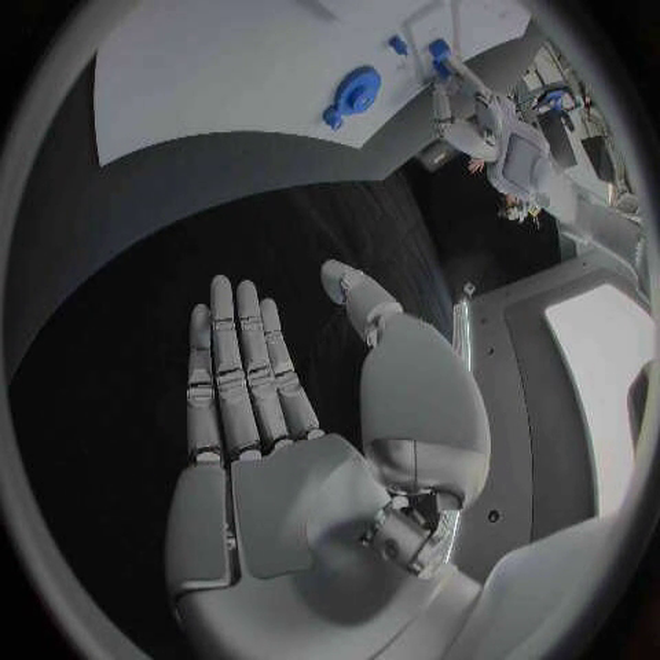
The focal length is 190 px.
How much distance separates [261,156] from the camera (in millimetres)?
183

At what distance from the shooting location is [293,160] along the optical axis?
234 mm

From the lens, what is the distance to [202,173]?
5.57 inches

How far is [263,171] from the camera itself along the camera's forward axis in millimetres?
214

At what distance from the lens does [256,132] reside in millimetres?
142

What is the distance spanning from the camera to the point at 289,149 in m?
0.203

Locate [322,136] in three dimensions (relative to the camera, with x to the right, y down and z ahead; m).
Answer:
(-0.003, -0.225, 0.214)

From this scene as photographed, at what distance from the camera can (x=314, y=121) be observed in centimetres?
17.3

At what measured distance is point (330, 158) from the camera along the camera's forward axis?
0.969 feet

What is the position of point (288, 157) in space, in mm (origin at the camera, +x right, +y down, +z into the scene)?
(-53, -198, 220)

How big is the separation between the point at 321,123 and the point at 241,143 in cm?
10.8

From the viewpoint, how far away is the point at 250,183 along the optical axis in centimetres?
22.0

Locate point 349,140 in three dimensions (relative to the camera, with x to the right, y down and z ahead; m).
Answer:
(0.045, -0.267, 0.262)
